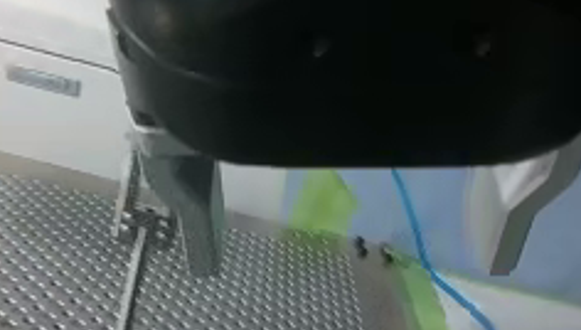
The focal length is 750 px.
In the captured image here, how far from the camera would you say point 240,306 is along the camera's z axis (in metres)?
0.590

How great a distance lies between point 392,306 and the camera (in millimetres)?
668

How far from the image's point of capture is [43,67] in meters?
1.223

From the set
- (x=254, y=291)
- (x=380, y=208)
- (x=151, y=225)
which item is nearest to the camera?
(x=151, y=225)

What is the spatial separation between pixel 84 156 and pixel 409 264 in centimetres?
67.0

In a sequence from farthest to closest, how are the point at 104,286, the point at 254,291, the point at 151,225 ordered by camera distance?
1. the point at 254,291
2. the point at 104,286
3. the point at 151,225

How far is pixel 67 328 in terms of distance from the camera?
494 millimetres

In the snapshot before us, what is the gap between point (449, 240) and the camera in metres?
0.988

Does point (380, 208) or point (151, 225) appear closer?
point (151, 225)

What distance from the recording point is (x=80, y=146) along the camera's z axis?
1.251 metres

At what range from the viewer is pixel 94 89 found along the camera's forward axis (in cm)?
123.2

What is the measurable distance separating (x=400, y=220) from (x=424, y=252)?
0.225ft

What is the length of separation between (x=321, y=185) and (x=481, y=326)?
242mm

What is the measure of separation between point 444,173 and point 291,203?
0.351 meters

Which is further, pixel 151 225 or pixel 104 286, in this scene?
pixel 104 286

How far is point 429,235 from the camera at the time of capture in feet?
3.261

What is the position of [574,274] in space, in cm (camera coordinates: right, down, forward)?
(36.4, 14.0, 95.1)

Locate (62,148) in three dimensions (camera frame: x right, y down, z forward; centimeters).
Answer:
(-37.8, -2.6, 125.1)

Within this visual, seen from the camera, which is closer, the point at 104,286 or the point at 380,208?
the point at 104,286

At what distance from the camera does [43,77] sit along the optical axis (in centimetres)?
122.7

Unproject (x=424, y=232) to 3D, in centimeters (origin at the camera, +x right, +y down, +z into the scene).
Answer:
(18.0, 9.1, 99.7)

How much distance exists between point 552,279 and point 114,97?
2.399 ft
